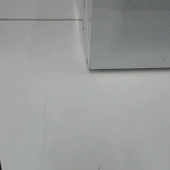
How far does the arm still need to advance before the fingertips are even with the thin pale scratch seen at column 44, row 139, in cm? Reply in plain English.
In the pointing direction, the distance still to close between the jaws and the thin pale scratch seen at column 44, row 139 is 26.6 cm.

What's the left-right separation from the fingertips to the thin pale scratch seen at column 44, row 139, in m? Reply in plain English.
The left/right gap between the gripper fingers and the thin pale scratch seen at column 44, row 139 measures 0.083 m to the left.

